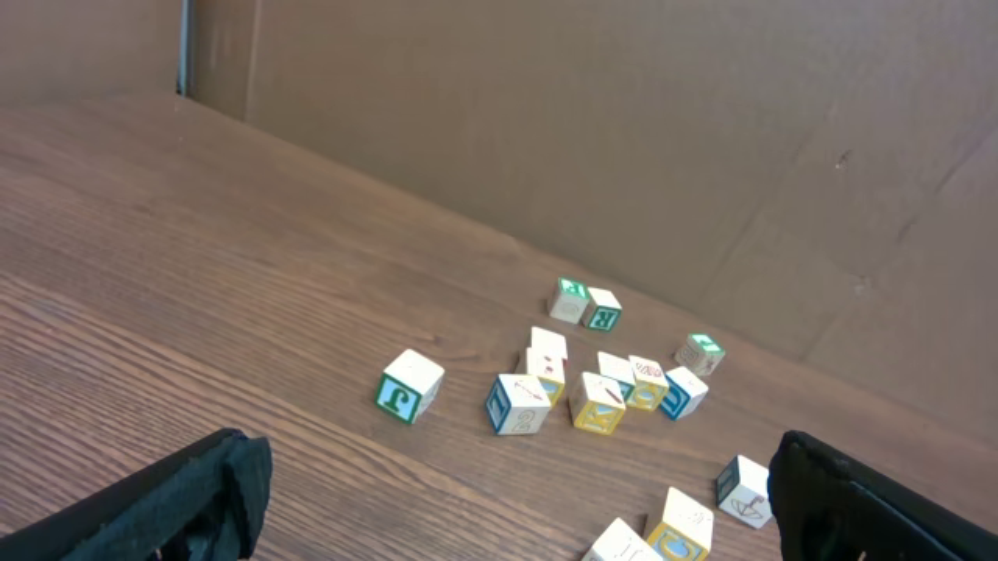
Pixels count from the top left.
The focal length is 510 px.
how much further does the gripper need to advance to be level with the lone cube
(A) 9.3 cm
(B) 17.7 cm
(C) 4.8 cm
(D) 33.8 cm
B
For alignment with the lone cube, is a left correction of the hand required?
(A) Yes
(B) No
A
